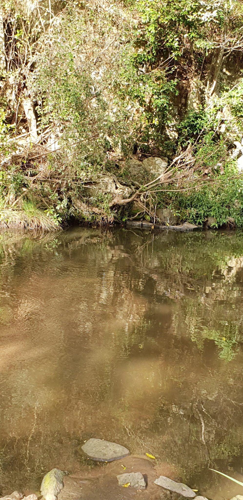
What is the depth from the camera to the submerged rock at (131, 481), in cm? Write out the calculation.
Opposite edges: (117, 480), (145, 480)
True size across the line of sight ≈ 14.7 cm
Apparent size = 145 - 117 = 28 px
Focal length ≈ 410 px
Distance = focal length × true size / apparent size = 410 × 14.7 / 28 = 215.2 cm
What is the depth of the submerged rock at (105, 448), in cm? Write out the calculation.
Opposite edges: (82, 445), (128, 455)
True size across the line of sight ≈ 26.9 cm
Apparent size = √((128 - 82)² + (455 - 445)²) = 47 px
Distance = focal length × true size / apparent size = 410 × 26.9 / 47 = 234.7 cm
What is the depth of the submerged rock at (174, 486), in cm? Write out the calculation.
Opposite edges: (156, 478), (195, 495)
True size across the line of sight ≈ 22.2 cm
Apparent size = √((195 - 156)² + (495 - 478)²) = 43 px
Distance = focal length × true size / apparent size = 410 × 22.2 / 43 = 211.7 cm
